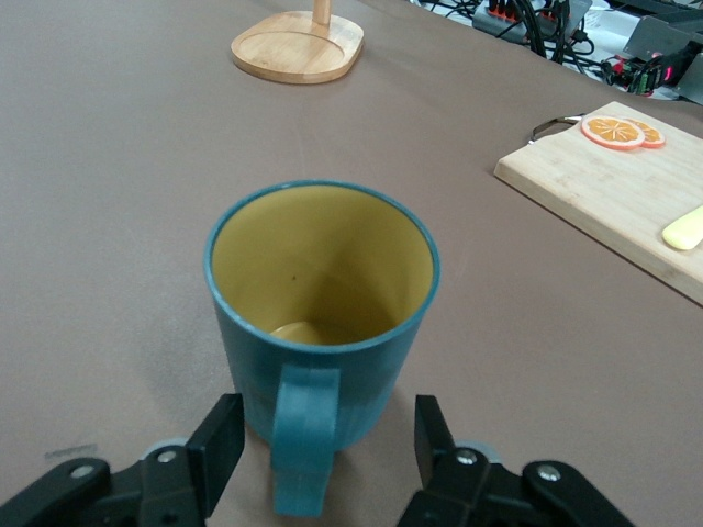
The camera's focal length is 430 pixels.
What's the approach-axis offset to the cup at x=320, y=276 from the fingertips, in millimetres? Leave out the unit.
58
